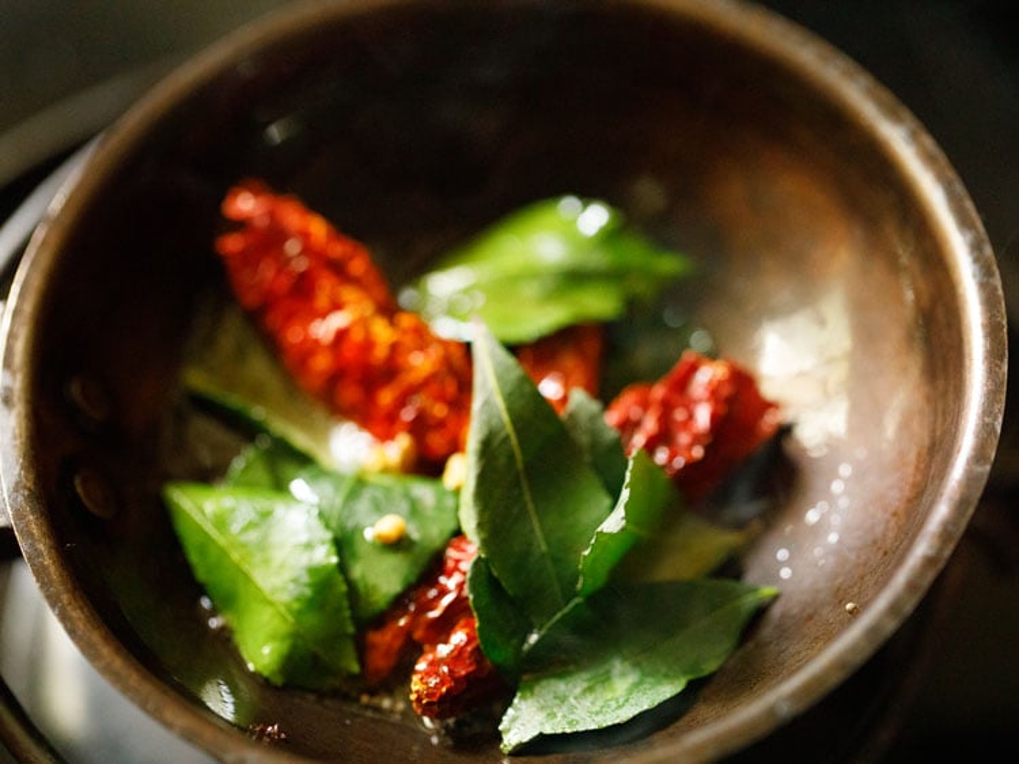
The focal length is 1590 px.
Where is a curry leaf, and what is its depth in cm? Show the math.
Position in the image: (525, 485)
Opposite edges: (481, 325), (555, 613)
Size in the image = sqrt((555 - 481)**2 + (613 - 325)**2) = 297 px
Actual size ~ 3.3 cm
Distance from the camera = focal length * actual size / size in the image = 1590 * 3.3 / 297 = 17.7 cm
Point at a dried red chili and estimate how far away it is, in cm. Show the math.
Position in the image: (344, 322)
Opposite edges: (224, 200), (461, 447)
Size in the image = sqrt((461 - 224)**2 + (447 - 200)**2) = 342 px
Actual size ~ 4.4 cm
Distance from the camera = focal length * actual size / size in the image = 1590 * 4.4 / 342 = 20.5 cm
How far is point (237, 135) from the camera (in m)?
0.209
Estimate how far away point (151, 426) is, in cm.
20.4
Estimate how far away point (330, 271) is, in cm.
20.8
